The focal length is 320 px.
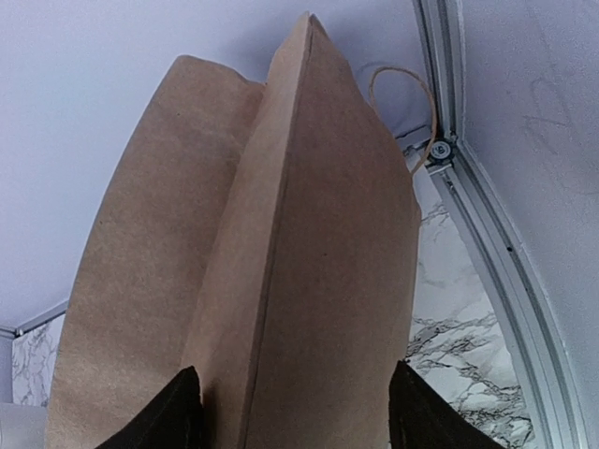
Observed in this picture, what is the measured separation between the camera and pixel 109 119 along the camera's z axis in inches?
10.81

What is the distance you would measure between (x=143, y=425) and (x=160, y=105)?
0.489 feet

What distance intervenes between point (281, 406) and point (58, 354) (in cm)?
10.7

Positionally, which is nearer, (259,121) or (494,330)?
(259,121)

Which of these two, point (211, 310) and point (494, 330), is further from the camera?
point (494, 330)

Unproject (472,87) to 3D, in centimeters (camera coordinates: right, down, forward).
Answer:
(18.8, -14.0, 28.1)

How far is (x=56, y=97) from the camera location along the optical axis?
23.3 cm

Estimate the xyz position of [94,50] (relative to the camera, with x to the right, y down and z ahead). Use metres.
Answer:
(-0.167, -0.144, 0.211)

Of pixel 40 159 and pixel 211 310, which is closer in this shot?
pixel 211 310

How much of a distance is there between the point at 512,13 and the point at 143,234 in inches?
10.21

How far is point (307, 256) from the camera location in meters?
0.104

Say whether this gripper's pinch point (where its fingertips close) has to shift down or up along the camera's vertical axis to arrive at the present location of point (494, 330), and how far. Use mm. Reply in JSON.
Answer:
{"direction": "down", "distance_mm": 52}

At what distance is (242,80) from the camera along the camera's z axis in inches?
6.91

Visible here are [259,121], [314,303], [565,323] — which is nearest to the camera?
[314,303]

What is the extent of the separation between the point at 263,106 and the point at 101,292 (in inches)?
4.79

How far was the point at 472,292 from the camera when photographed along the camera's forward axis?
27.9cm

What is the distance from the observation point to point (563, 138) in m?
0.161

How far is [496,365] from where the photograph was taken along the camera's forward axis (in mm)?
241

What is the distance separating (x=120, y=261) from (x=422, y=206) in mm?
302

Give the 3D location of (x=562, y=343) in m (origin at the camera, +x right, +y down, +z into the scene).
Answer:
(0.285, 0.129, 0.241)

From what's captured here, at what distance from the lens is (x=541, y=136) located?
19.1 centimetres

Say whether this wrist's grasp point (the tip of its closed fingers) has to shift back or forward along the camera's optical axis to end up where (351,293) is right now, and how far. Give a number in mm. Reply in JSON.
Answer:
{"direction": "forward", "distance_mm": 31}

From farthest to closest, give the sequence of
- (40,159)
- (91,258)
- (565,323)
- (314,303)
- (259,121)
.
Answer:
1. (40,159)
2. (565,323)
3. (259,121)
4. (91,258)
5. (314,303)

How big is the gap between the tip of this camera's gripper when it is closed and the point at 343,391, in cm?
2.5

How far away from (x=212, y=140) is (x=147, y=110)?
0.132 ft

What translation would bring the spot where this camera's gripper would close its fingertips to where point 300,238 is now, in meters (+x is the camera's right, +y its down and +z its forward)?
(0.002, -0.046, 0.009)

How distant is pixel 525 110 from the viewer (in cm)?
19.8
